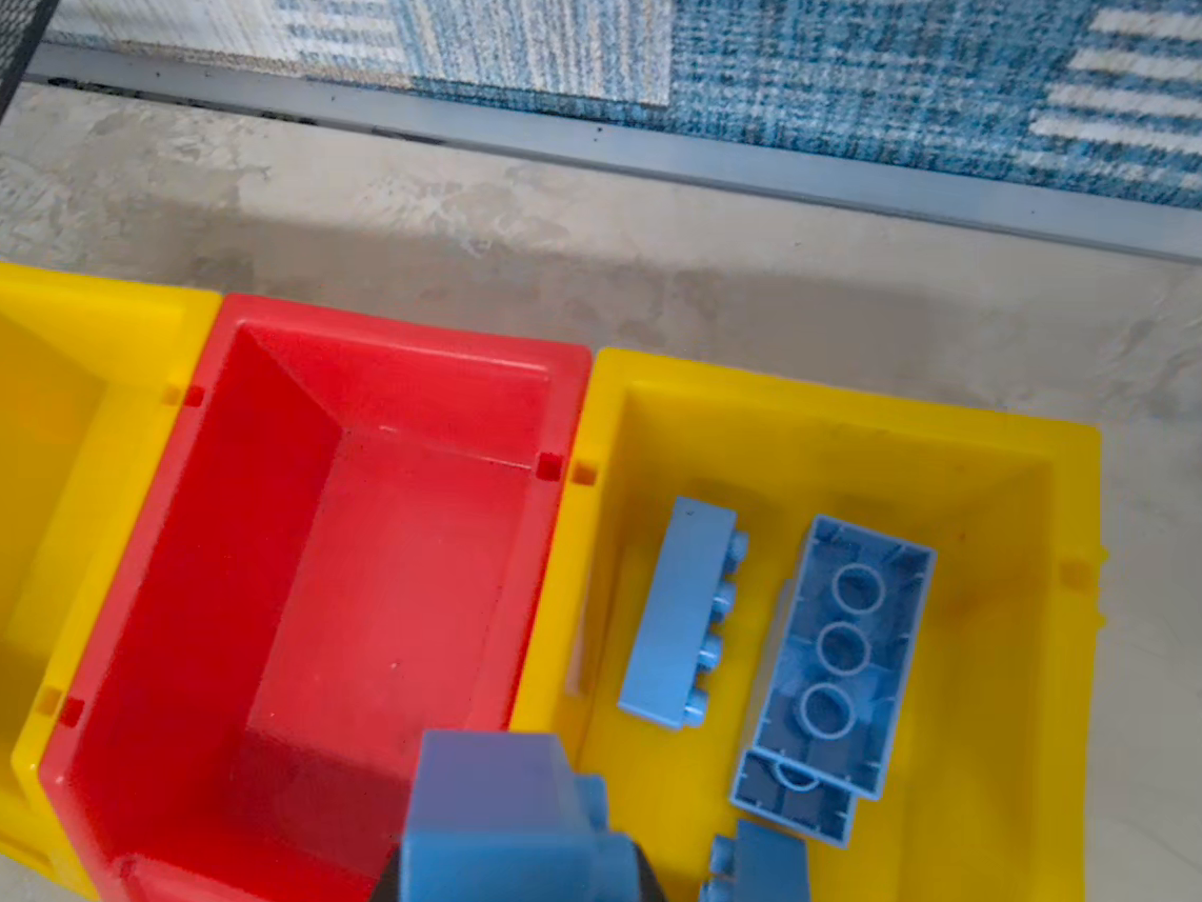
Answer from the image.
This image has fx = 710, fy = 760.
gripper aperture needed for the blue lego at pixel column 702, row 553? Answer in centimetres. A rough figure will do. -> 2
